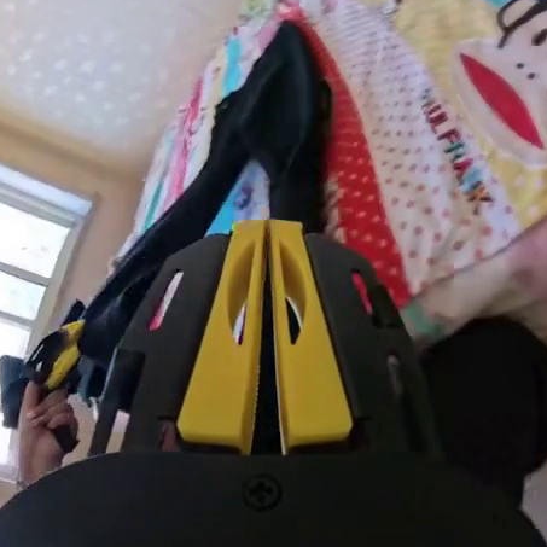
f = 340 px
Okay, the spot at pixel (506, 295) versus the spot at pixel (0, 100): which one's closer to the camera? Reply in plain English.
The spot at pixel (506, 295) is in front.
Okay, the spot at pixel (60, 238) versus the spot at pixel (406, 124): which one's closer to the camera? Reply in plain English.
The spot at pixel (406, 124) is in front.
Okay, the spot at pixel (378, 155) versus the spot at pixel (15, 192): which one's closer to the camera? Reply in plain English.
The spot at pixel (378, 155) is in front.
I'd like to know the distance between the spot at pixel (506, 295) and the spot at pixel (60, 238). Reply in plain English.
Roughly 2.676 m in a straight line.
How much distance separates the camera from the spot at pixel (418, 56)? Reply in plain English.
It's roughly 0.359 m from the lens.
how far apart the spot at pixel (406, 124) and the spot at pixel (418, 56)
Reply in plain English.
~0.109 m
how far is the spot at pixel (15, 192) from the spot at pixel (0, 100) in real life
Reply in plain English.
It comes to 0.694 m.
